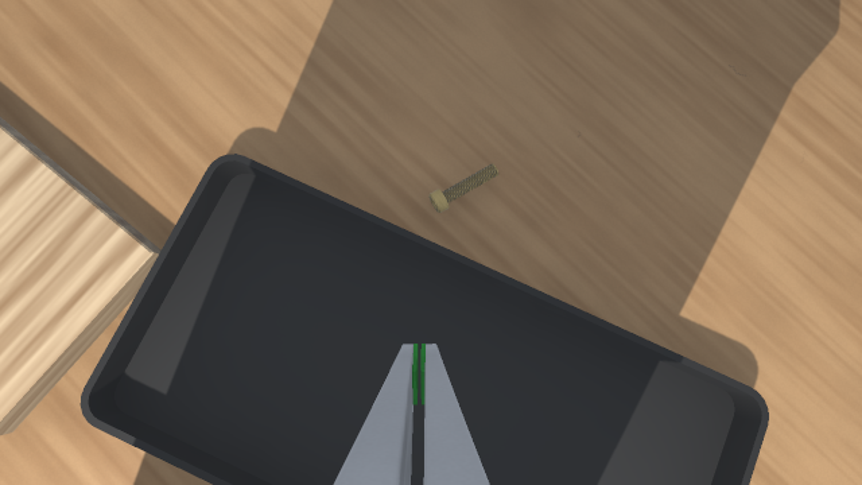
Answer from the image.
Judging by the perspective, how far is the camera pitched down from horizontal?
80°.

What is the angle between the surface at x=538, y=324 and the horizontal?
0°.

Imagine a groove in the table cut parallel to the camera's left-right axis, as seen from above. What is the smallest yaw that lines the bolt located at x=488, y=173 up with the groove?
31°.

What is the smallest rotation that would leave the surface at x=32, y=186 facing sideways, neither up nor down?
90°.

